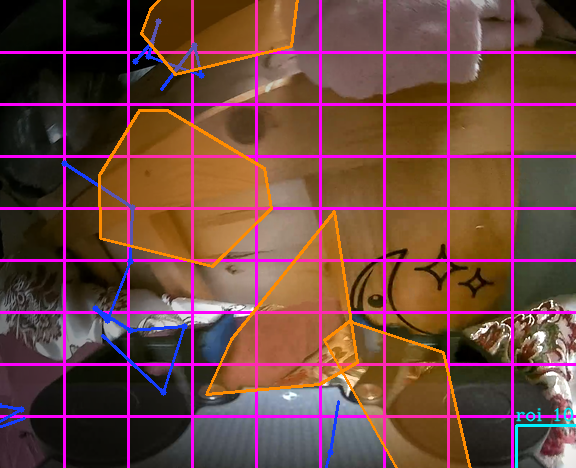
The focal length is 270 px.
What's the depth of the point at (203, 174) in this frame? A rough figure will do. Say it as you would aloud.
sixteen centimetres

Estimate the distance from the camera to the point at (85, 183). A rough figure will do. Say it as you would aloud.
twenty centimetres

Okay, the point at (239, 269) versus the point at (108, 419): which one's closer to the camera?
the point at (108, 419)

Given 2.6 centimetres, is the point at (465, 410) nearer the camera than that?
no

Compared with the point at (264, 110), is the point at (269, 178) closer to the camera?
no

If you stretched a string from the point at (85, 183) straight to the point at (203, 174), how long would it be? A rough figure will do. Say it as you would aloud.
sixteen centimetres

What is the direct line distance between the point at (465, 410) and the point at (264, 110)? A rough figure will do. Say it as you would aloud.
fourteen centimetres

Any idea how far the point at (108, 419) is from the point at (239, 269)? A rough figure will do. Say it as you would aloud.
nineteen centimetres

